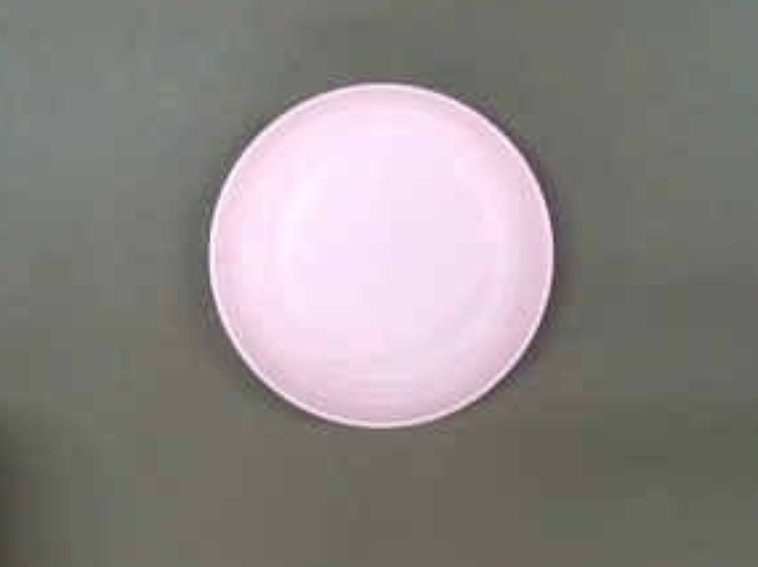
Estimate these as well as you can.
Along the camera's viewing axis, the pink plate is 24.5 inches out.
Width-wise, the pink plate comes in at 7.9 inches.
